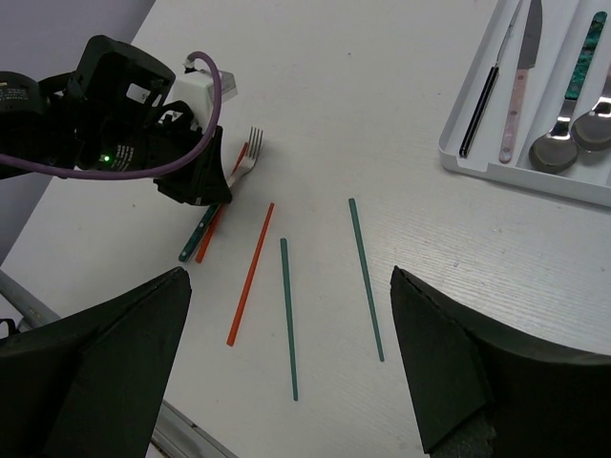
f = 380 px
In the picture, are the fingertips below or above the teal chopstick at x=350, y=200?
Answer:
below
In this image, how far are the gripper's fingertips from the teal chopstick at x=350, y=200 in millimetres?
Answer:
316
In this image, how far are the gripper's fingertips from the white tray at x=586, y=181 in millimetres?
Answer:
355
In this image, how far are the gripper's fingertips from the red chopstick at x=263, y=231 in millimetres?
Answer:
344
